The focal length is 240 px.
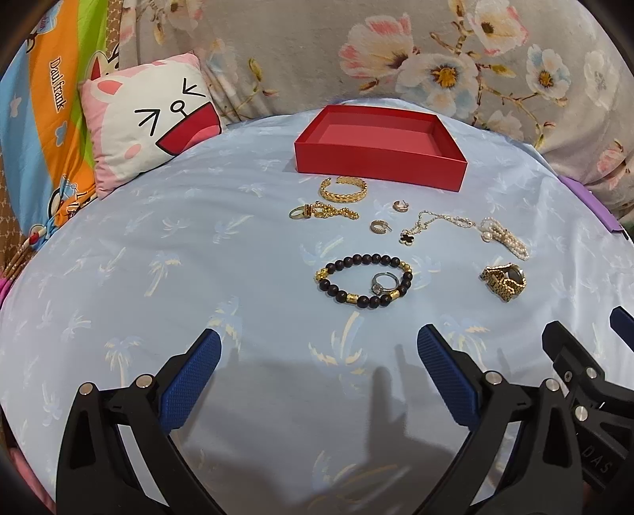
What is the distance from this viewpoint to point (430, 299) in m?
0.168

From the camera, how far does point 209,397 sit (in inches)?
4.66

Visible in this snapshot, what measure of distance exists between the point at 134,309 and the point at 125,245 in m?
0.117

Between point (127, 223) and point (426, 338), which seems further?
point (127, 223)

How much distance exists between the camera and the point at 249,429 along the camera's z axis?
10.6 centimetres

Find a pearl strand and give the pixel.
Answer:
(507, 240)

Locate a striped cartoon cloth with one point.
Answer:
(36, 111)

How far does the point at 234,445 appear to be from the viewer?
0.320 ft

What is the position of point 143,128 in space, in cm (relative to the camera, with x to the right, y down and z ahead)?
(-37.4, -27.8, 37.0)

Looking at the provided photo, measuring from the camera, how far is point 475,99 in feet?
1.404

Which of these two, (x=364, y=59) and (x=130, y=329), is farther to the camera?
(x=364, y=59)

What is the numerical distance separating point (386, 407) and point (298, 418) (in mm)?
49

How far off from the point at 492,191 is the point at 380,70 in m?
0.392

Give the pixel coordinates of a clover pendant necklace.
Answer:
(427, 219)

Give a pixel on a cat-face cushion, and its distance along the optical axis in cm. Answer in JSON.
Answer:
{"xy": [151, 123], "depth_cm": 37.9}

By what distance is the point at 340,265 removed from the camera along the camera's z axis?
192 millimetres

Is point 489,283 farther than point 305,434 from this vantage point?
Yes

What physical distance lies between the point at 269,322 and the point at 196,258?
0.105m

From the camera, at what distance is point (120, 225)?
0.267m

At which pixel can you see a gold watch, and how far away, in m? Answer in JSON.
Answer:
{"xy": [504, 282], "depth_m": 0.162}

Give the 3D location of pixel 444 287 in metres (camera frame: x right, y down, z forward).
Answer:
(0.102, 0.025, 0.176)

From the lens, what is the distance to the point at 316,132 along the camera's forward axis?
1.326ft

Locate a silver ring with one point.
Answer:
(383, 282)
